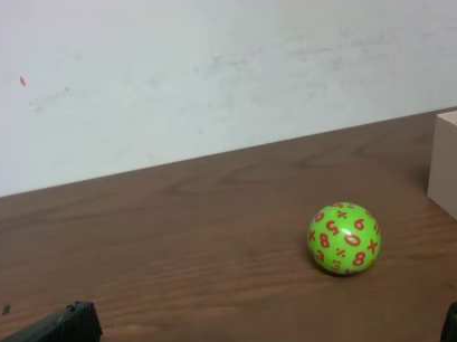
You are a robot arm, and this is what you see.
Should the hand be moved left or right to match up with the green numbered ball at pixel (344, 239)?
Right.
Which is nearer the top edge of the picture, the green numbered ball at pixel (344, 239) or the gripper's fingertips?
The green numbered ball at pixel (344, 239).
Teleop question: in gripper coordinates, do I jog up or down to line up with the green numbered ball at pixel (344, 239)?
Down.
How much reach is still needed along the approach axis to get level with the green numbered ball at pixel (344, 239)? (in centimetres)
Roughly 19.0 cm.
